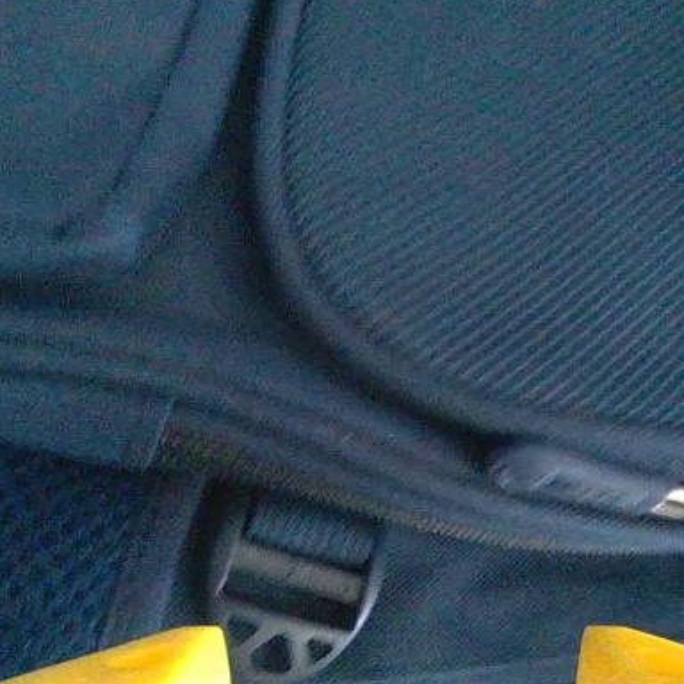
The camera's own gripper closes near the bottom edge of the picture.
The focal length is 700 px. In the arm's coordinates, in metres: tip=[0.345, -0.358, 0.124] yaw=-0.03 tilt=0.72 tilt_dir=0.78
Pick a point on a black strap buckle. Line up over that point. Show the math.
Black strap buckle: pixel (287, 599)
Spot straight below the gripper: (301, 612)
Offset right in the image ≈ -0.002 m
Offset up in the image ≈ 0.002 m
Image right, in the arm's axes = (cos(yaw), sin(yaw)) = (cos(-0.03), sin(-0.03)) = (1.000, -0.030)
Image up, in the arm's axes = (-sin(yaw), cos(yaw)) = (0.030, 1.000)
Move = offset right × image right + offset up × image up = -0.002 × (1.000, -0.030) + 0.002 × (0.030, 1.000) = (-0.002, 0.002) m
Target = tip + move = (0.345, -0.358) + (-0.002, 0.002) = (0.343, -0.356) m
Distance to move = √((-0.002)² + 0.002²) = 0.003 m
Lined up already (within 0.02 m)? 0.003 < 0.02, so yes
